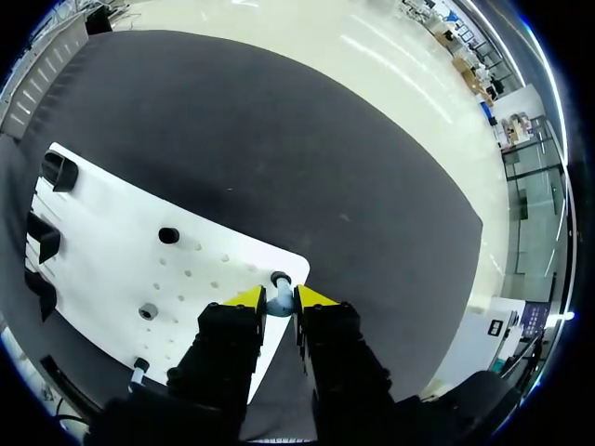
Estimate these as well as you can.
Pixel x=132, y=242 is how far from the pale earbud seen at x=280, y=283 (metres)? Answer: Roughly 0.109 metres in a straight line.
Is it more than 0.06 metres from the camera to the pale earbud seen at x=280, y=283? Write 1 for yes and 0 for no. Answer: 1
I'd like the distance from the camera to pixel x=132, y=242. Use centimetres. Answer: Roughly 10.9 centimetres from the viewpoint.
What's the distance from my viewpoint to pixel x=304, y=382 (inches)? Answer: Roughly 5.3 inches from the viewpoint.
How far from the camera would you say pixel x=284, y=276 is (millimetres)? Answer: Maybe 130 millimetres.
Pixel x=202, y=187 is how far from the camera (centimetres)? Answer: It's roughly 12.9 centimetres from the lens.
